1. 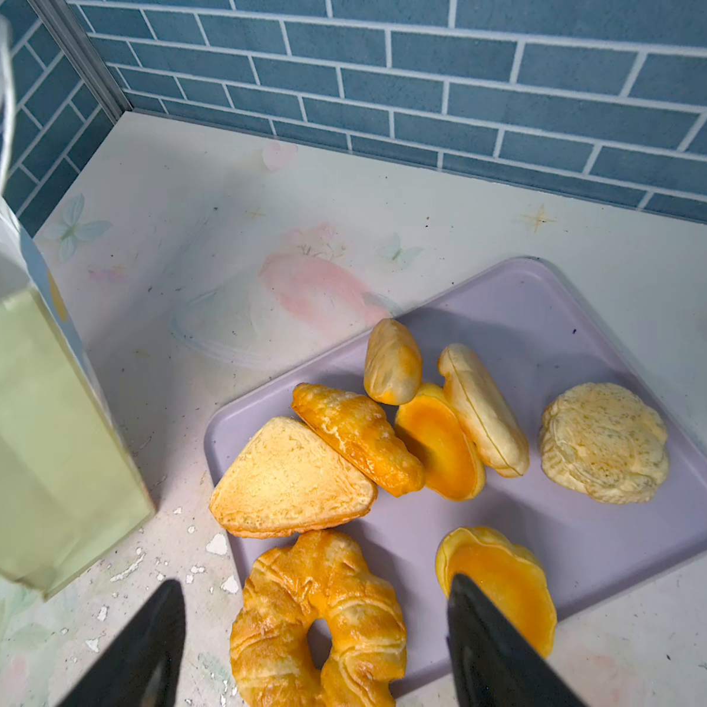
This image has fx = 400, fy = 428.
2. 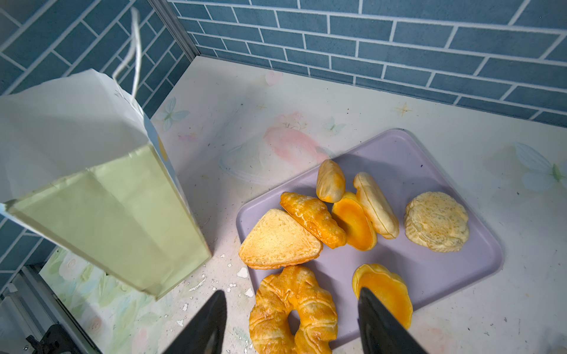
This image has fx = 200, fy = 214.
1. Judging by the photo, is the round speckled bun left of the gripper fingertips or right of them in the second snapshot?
Right
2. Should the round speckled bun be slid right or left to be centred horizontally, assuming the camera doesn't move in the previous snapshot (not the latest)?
Left
